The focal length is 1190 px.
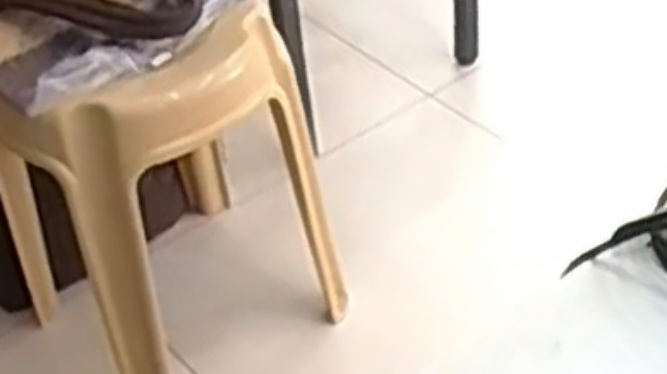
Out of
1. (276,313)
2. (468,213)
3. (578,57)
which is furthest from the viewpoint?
(578,57)

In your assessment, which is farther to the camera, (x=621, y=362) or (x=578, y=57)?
(x=578, y=57)

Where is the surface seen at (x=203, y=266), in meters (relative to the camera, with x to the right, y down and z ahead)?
(-0.180, 0.110, 1.660)

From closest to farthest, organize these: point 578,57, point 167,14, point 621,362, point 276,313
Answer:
point 621,362 → point 167,14 → point 276,313 → point 578,57

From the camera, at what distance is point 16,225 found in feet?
4.934

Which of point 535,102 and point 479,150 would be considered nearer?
point 479,150

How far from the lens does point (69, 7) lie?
51.40 inches

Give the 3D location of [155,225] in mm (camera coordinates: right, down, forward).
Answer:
(-254, 55, 1713)

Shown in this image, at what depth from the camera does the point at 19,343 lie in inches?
62.88

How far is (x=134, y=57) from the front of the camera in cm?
121.0

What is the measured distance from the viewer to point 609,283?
0.531 metres

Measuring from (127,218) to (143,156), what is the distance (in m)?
0.076

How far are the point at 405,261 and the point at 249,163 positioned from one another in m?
0.280

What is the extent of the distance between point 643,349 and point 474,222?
1.242 meters

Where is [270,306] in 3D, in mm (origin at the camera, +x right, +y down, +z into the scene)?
(-84, 158, 1589)

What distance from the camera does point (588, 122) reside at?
1995mm

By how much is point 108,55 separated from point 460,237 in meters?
0.696

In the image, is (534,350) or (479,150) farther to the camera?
(479,150)

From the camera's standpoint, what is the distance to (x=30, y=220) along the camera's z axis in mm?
1490

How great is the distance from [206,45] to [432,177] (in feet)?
1.961

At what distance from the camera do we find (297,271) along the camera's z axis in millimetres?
1598

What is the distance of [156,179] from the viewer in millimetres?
1670

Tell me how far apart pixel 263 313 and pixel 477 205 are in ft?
1.225
